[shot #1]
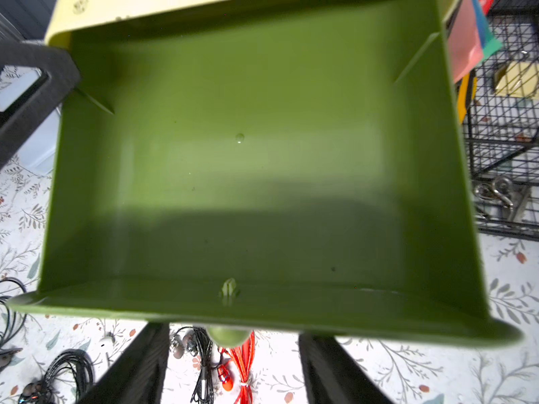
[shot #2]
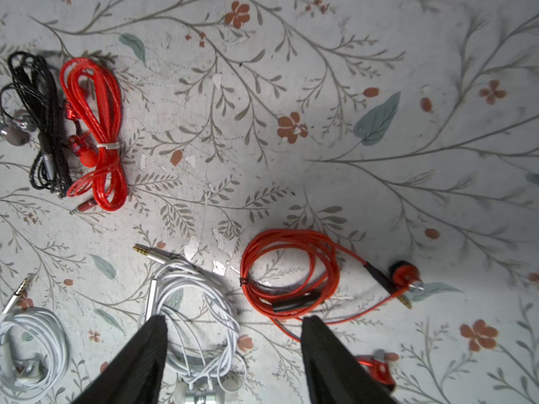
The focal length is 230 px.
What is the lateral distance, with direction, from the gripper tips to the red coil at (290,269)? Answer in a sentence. With respect to the gripper tips, the lateral displacement of the red coil at (290,269) is 3.6cm right.
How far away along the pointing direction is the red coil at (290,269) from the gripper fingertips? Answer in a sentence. The gripper's remaining advance to be level with the red coil at (290,269) is 5.5cm.
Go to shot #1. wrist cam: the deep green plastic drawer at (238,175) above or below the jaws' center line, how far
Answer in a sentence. The gripper-frame vertical offset from the gripper line to the deep green plastic drawer at (238,175) comes out to 3.7cm up.
